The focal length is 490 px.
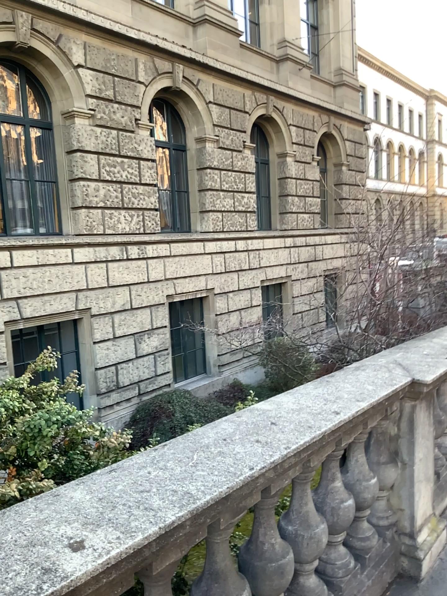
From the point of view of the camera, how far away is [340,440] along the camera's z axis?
209cm

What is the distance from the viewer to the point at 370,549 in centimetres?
231

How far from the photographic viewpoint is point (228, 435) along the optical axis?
1.54 meters

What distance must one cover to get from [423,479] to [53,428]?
1857mm

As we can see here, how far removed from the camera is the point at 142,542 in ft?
3.36

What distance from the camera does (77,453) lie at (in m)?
2.05

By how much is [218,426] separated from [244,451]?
207mm

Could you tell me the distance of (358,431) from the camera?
2.20 metres

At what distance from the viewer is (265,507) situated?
168cm

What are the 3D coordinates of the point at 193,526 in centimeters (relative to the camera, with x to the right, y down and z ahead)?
(-8, 63, 131)

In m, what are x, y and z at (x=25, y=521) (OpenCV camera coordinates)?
(-0.42, 0.49, 1.04)

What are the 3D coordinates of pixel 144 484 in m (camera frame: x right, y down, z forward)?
(-0.19, 0.47, 1.21)

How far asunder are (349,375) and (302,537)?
2.53ft

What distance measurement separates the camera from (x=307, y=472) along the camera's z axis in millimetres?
1883

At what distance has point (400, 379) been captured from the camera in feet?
6.85
